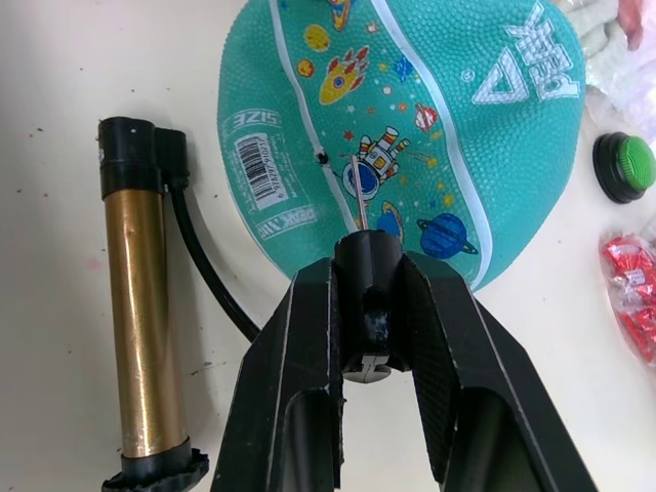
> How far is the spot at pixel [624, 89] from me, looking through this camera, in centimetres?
Approximately 44.6 centimetres.
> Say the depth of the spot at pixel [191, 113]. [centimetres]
Approximately 24.3 centimetres.
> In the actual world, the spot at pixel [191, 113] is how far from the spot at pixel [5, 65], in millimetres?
Approximately 92 millimetres.
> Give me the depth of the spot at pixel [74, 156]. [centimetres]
Approximately 21.0 centimetres.
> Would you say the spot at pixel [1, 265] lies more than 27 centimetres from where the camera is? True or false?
False.
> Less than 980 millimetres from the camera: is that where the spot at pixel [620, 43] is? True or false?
True.
